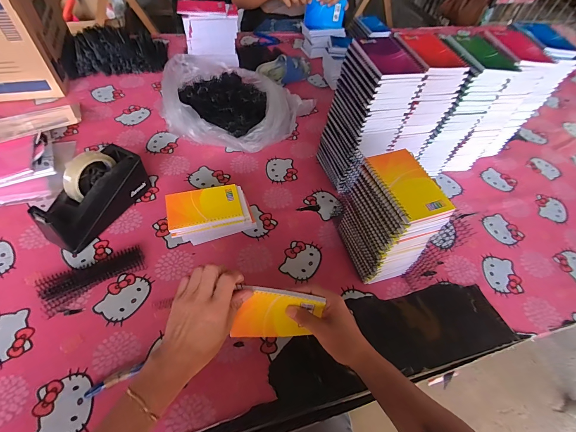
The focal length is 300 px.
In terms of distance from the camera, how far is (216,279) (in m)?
0.379

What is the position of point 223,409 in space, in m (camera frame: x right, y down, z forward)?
(-0.093, 0.281, 0.437)

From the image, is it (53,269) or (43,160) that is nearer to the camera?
(53,269)

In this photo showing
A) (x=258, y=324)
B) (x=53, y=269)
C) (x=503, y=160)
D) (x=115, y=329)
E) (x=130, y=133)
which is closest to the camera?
(x=258, y=324)

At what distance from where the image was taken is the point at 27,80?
0.789 metres

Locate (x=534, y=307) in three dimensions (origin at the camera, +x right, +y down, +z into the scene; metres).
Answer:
(0.485, 0.180, 0.593)

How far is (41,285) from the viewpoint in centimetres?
51.5

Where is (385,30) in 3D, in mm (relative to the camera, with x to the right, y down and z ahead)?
(354, -674, 1094)

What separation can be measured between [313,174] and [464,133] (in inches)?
13.83

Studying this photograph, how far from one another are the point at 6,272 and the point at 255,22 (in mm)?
1247

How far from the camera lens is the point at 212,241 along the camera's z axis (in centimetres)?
60.1

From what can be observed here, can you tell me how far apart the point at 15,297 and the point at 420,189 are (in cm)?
67.6

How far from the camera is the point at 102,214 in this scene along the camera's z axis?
0.579m

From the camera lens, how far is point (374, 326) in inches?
21.14

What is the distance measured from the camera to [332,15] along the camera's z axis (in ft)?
3.363

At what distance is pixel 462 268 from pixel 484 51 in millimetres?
434

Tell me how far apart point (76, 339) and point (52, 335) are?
39mm

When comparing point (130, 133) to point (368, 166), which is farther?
point (130, 133)

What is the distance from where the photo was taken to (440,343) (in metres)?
0.525

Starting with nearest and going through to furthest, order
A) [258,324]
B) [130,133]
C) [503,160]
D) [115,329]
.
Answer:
[258,324] → [115,329] → [130,133] → [503,160]

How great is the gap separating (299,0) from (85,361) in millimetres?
1085

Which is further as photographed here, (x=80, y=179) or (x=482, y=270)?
(x=482, y=270)

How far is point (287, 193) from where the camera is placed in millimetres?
694
